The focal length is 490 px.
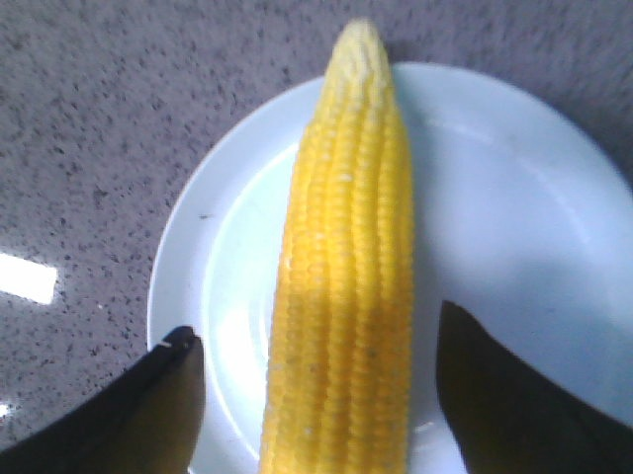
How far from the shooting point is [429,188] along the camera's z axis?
18.8 centimetres

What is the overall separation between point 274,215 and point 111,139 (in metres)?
0.092

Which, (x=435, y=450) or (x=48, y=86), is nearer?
(x=435, y=450)

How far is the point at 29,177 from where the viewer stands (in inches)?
9.52

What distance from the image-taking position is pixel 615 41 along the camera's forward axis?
0.175 metres

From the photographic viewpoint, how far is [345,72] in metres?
0.163

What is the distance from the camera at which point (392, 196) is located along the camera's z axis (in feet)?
0.505

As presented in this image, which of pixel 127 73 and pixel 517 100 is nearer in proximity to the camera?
pixel 517 100

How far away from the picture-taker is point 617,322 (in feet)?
0.528

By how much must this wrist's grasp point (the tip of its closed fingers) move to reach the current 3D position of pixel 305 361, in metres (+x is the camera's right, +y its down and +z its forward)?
(-0.005, 0.010, 0.032)

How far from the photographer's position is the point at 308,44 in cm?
20.9

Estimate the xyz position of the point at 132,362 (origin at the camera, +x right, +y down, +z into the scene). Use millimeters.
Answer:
(-80, 61, 218)

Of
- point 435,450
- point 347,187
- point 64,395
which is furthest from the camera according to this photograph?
point 64,395

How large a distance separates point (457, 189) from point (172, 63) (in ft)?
0.462

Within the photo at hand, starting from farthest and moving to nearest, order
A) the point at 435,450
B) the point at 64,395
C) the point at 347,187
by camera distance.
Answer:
the point at 64,395 → the point at 435,450 → the point at 347,187

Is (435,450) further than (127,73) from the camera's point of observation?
No

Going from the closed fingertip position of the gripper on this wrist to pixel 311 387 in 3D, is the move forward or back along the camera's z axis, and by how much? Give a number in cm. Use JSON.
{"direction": "forward", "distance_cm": 3.0}

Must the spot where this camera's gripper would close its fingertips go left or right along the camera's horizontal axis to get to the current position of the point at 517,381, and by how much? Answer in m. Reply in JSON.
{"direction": "right", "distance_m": 0.032}

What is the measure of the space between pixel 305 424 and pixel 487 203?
0.330ft

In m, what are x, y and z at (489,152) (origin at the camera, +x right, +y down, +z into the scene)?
(0.064, -0.027, 0.178)

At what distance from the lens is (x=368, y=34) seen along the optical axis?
0.538 feet

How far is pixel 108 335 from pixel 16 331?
0.167 feet

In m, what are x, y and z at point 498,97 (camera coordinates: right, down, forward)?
(0.063, -0.043, 0.166)

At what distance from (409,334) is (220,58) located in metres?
0.147

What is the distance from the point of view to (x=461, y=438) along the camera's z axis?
10.4cm

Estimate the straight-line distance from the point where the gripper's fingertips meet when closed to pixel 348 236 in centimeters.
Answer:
4.6

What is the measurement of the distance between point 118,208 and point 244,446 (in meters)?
0.119
